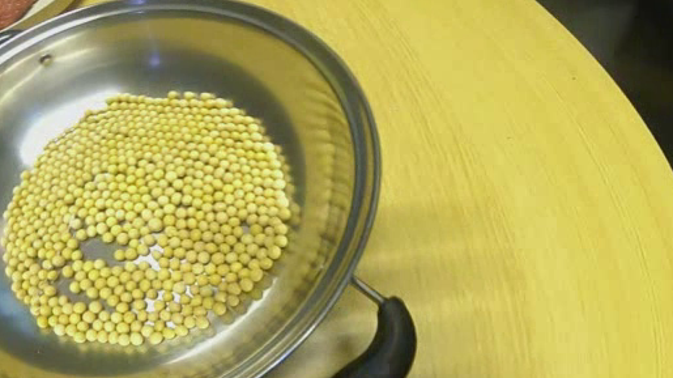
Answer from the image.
What's the camera depth reading for the spot at column 18, row 170? In millimetres, please.
=> 196 mm
If I'm looking through this camera, how far away is the desk @ column 520, row 160? In millimetres, please.
=> 296 mm
Depth estimate for the spot at column 265, row 64, please. In millimetres, please.
=> 211 mm
How far back from the lens is the spot at column 501, row 314? In millimetres, please.
=> 229 mm
Let me know the depth of the spot at column 62, row 46. In millimetres, please.
=> 207 mm
